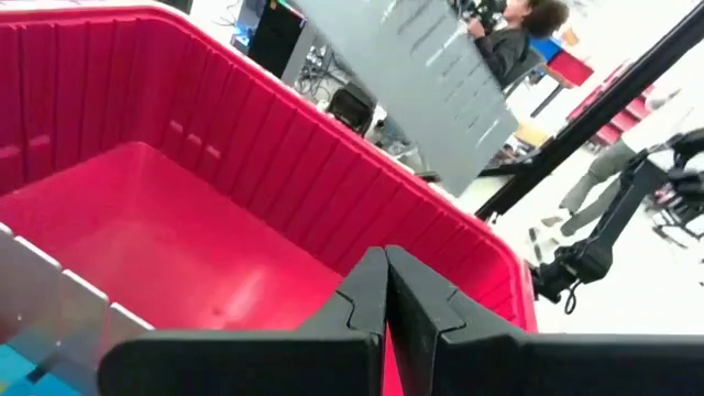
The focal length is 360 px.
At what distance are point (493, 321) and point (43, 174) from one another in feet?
1.565

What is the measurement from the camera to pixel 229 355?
34mm

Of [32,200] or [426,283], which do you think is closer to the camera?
[426,283]

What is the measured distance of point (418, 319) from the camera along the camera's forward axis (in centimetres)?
6.9

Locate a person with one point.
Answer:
(517, 32)

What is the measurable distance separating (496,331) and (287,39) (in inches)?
100.51

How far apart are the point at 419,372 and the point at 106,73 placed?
441 mm

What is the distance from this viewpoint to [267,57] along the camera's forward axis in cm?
244.0

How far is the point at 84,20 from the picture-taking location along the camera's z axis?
0.319 metres

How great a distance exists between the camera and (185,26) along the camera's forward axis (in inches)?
15.95

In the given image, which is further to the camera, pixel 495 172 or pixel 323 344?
pixel 495 172

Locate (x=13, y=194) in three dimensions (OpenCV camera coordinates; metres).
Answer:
(-0.341, -0.007, 0.353)

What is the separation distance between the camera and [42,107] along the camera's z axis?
33.2cm

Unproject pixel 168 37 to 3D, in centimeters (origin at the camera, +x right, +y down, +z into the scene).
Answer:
(-21.3, -18.7, 40.5)

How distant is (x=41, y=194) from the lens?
0.365m

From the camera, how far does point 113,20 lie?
0.345m

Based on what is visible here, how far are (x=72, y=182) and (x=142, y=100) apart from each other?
0.412 feet

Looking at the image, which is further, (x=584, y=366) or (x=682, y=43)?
(x=682, y=43)
